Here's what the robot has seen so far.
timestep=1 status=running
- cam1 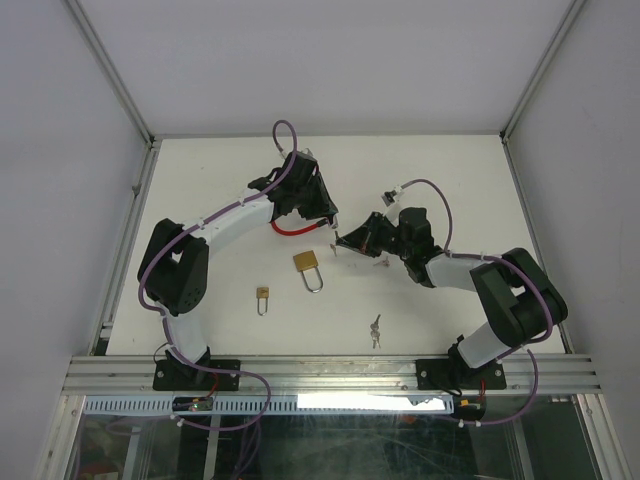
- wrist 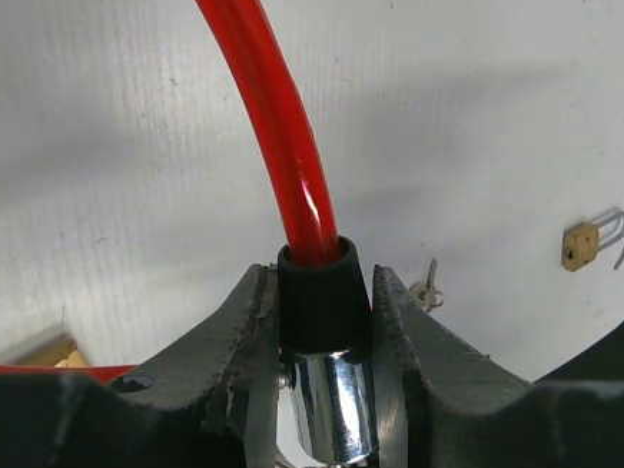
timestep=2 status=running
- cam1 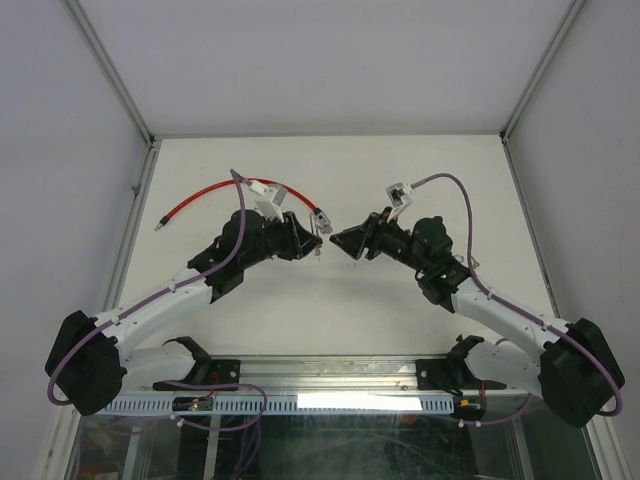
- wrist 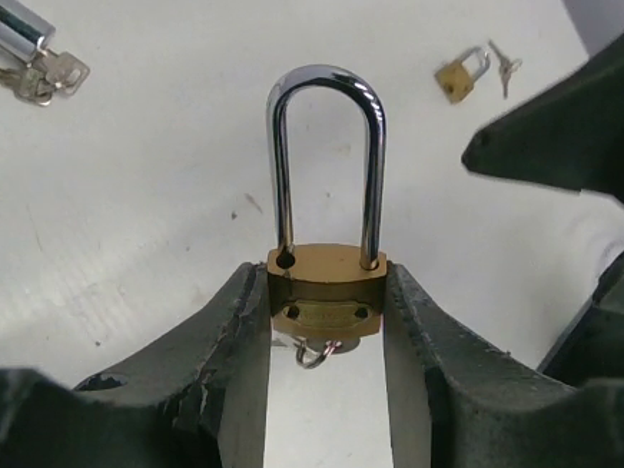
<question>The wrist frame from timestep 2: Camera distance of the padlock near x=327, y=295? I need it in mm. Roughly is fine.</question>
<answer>About 138 millimetres.</answer>
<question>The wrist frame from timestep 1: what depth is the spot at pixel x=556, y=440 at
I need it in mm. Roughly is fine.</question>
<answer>About 31 millimetres.</answer>
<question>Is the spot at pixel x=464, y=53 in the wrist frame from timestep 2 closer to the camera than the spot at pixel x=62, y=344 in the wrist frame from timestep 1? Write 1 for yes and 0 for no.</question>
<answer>0</answer>
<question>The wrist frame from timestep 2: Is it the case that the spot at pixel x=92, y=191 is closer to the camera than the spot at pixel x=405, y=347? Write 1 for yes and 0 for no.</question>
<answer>0</answer>
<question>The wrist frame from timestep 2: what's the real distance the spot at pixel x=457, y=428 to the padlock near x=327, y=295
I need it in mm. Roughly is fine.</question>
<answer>About 77 millimetres.</answer>
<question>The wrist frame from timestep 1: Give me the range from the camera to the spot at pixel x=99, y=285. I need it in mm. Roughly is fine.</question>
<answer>About 230 millimetres.</answer>
